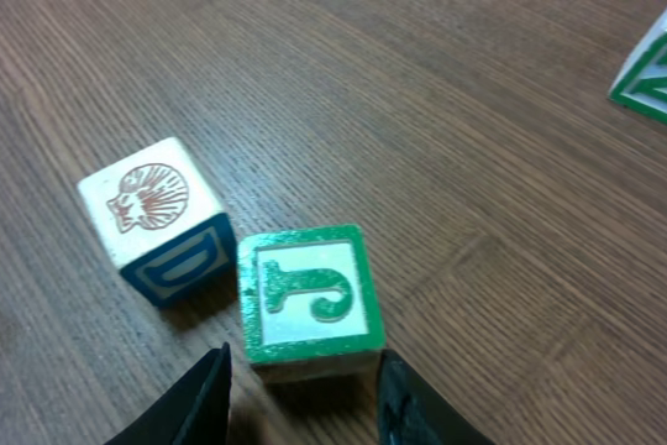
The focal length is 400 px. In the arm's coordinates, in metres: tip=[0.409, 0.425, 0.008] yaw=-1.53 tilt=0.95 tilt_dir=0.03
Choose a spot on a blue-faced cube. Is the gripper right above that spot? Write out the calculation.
Blue-faced cube: pixel (161, 220)
Where the gripper would land: (303, 368)
Gap right in the picture: about -0.036 m
Gap up in the picture: about 0.032 m
Picture right, in the arm's axes = (cos(yaw), sin(yaw)) = (cos(-1.53), sin(-1.53)) = (0.041, -0.999)
Picture up, in the arm's axes = (-sin(yaw), cos(yaw)) = (0.999, 0.041)
Move = gap right * picture right + gap up * picture up = -0.036 * (0.041, -0.999) + 0.032 * (0.999, 0.041) = (0.030, 0.037) m
New position = tip + move = (0.409, 0.425) + (0.030, 0.037) = (0.439, 0.462) m
Distance to move = sqrt(0.030^2 + 0.037^2) = 0.048 m
Lined up (within 0.02 m)? 0.048 >= 0.02, so no
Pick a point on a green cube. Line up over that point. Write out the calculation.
Green cube: pixel (657, 87)
Where the gripper would land: (303, 368)
Gap right in the picture: about 0.129 m
Gap up in the picture: about 0.099 m
Picture right, in the arm's axes = (cos(yaw), sin(yaw)) = (cos(-1.53), sin(-1.53)) = (0.041, -0.999)
Picture up, in the arm's axes = (-sin(yaw), cos(yaw)) = (0.999, 0.041)
Move = gap right * picture right + gap up * picture up = 0.129 * (0.041, -0.999) + 0.099 * (0.999, 0.041) = (0.104, -0.125) m
New position = tip + move = (0.409, 0.425) + (0.104, -0.125) = (0.513, 0.300) m
Distance to move = sqrt(0.104^2 + (-0.125)^2) = 0.163 m
Lined up to begin with (within 0.02 m)? 0.163 >= 0.02, so no
